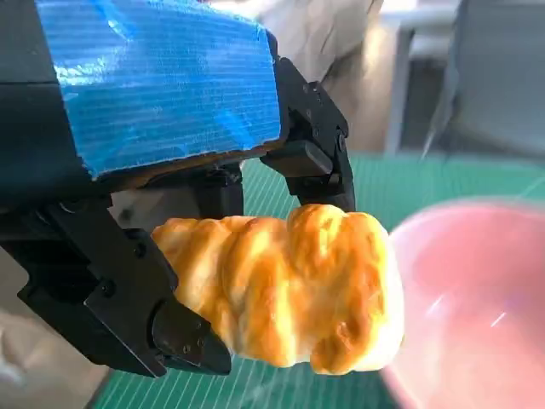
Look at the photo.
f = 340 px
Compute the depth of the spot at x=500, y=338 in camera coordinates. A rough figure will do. The camera sees the spot at x=500, y=338 at a depth of 260mm.
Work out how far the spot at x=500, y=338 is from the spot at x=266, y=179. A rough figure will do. The Euclidean distance from the spot at x=500, y=338 to the spot at x=266, y=179 measures 318mm.
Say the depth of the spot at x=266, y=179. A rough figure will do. Relative to the camera, the spot at x=266, y=179 sits at a depth of 473mm.
